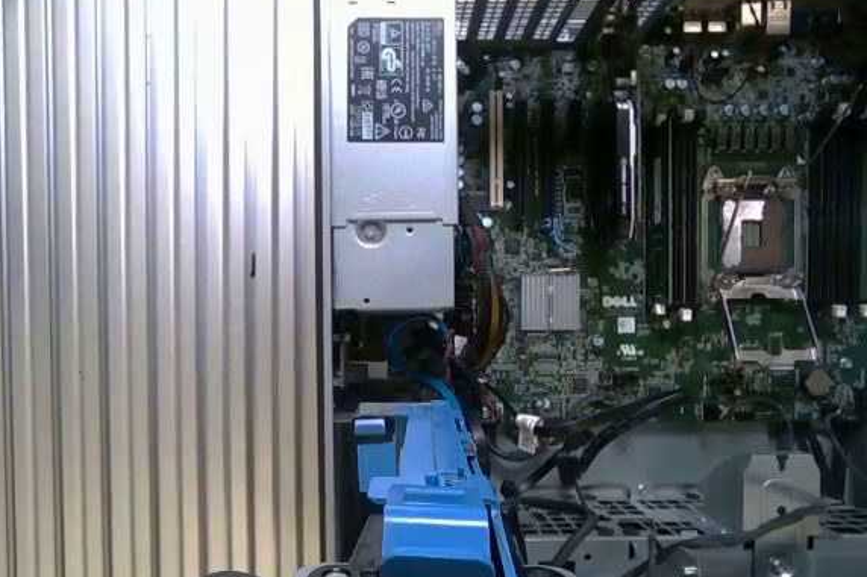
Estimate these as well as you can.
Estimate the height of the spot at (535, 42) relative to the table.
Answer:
3.1 cm
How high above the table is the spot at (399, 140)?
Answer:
16.7 cm
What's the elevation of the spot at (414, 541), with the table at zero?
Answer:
37.0 cm
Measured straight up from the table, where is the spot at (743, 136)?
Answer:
2.2 cm
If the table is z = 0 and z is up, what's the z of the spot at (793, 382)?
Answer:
1.5 cm
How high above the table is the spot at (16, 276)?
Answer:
0.0 cm
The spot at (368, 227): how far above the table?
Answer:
16.5 cm
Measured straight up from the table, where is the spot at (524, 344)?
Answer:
1.8 cm
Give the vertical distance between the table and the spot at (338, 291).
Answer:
16.5 cm
